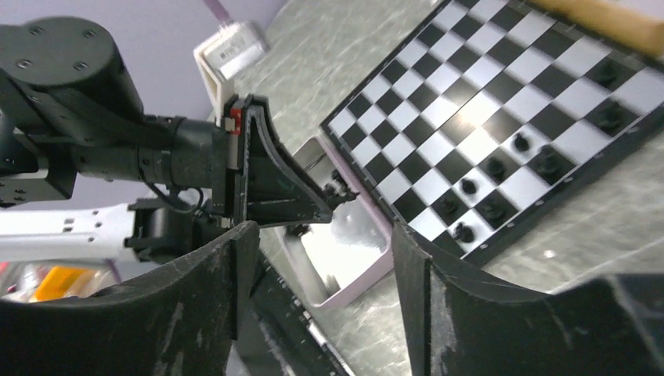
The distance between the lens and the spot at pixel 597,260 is 29 centimeters.
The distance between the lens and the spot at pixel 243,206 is 27 centimeters.
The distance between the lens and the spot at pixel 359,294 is 39 centimeters.
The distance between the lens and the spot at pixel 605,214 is 29 centimeters.
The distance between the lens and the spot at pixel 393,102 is 43 centimeters.
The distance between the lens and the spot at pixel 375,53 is 50 centimeters.
